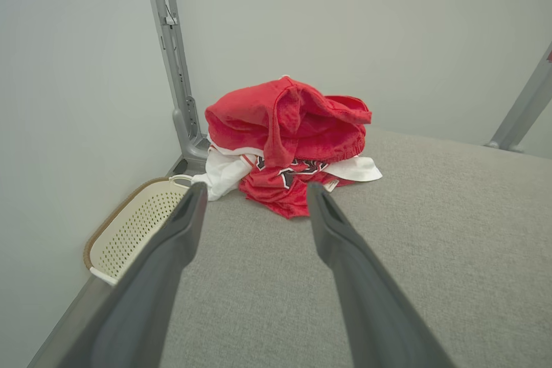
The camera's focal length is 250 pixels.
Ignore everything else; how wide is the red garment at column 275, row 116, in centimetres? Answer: 9.8 centimetres
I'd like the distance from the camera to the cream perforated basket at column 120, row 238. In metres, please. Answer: 0.617 metres
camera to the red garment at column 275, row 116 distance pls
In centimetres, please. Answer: 25.9 centimetres
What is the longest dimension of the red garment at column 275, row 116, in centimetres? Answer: 19.9 centimetres
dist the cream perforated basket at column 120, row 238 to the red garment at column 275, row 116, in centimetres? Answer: 54.4 centimetres
